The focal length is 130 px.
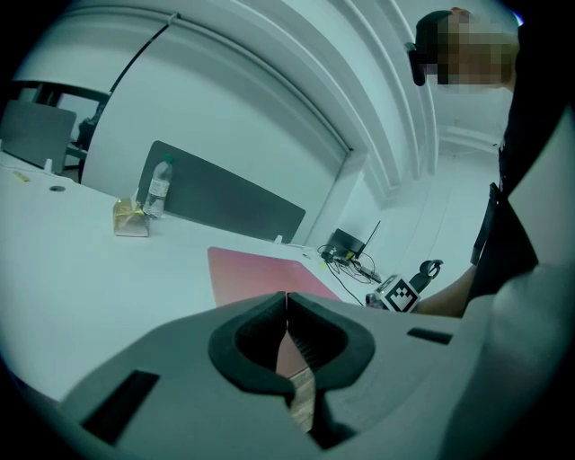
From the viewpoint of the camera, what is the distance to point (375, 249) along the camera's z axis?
175.2cm

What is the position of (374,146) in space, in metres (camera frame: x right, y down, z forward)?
(0.895, -0.846, 1.136)

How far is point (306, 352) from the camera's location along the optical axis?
0.08 meters

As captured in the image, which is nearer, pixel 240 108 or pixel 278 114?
pixel 240 108

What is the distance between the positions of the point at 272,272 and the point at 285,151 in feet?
2.68

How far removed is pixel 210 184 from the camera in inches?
18.99

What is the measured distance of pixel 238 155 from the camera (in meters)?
0.73

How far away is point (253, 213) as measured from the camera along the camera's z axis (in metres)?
0.64

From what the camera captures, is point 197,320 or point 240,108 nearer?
point 197,320

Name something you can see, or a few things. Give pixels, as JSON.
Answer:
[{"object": "bottle", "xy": [158, 187]}]

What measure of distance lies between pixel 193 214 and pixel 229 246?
0.21 m

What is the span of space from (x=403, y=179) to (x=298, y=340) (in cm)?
249.1

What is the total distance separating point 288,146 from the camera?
87.9cm

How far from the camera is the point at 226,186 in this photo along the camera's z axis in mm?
522

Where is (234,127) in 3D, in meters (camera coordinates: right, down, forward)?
(-0.304, -0.587, 0.647)

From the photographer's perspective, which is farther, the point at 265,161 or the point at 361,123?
the point at 361,123

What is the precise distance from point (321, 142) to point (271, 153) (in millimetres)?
485

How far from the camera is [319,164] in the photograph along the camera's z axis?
1091 millimetres
